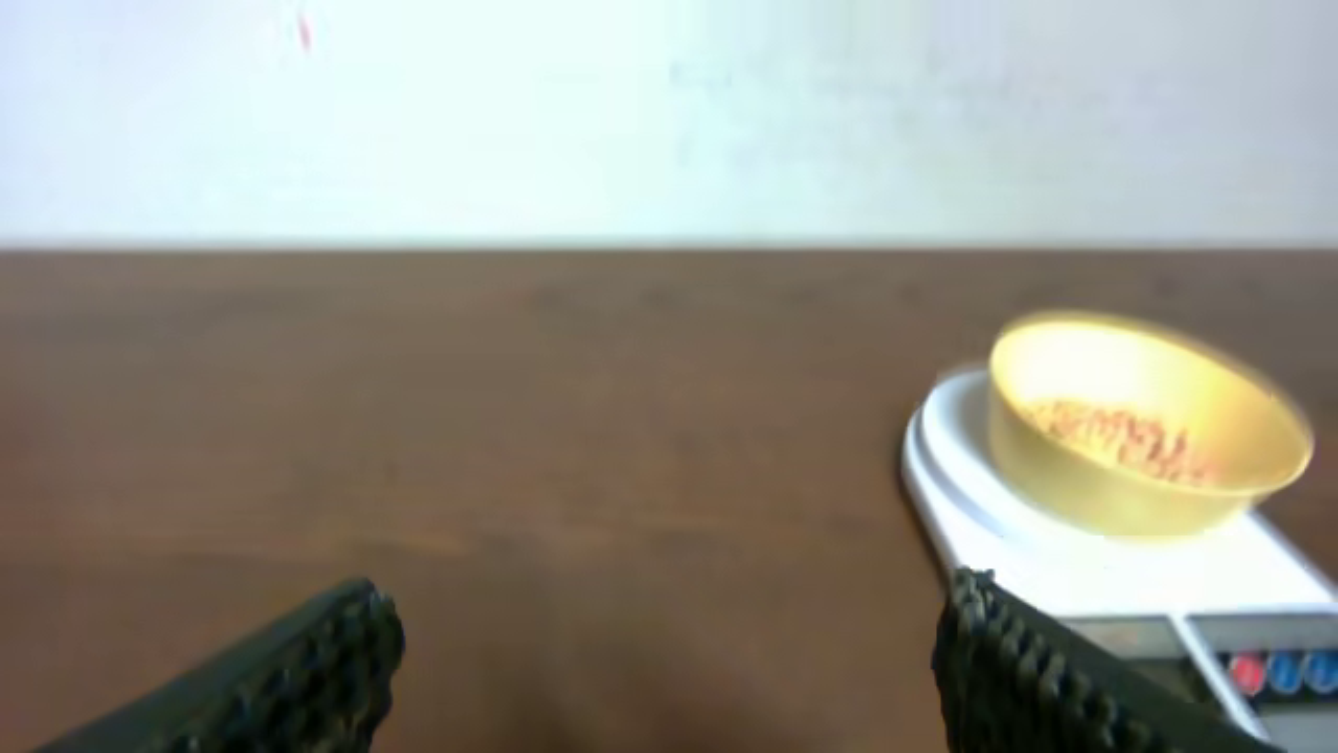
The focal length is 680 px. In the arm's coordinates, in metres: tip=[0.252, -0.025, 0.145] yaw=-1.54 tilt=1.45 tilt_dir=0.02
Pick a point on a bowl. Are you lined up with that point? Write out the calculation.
Bowl: pixel (1234, 471)
Going straight down, the gripper lands: below the image
Gap right in the image ≈ 0.247 m
Gap up in the image ≈ 0.158 m
Image right, in the arm's axes = (cos(yaw), sin(yaw)) = (cos(-1.54), sin(-1.54)) = (0.031, -1.000)
Image up, in the arm's axes = (-sin(yaw), cos(yaw)) = (1.000, 0.031)
Move = gap right × image right + gap up × image up = 0.247 × (0.031, -1.000) + 0.158 × (1.000, 0.031) = (0.166, -0.242) m
Goal = tip + move = (0.252, -0.025) + (0.166, -0.242) = (0.418, -0.267) m
Distance to move = √(0.166² + (-0.242)²) = 0.293 m
Lined up (within 0.02 m)? 0.293 ≥ 0.02, so no
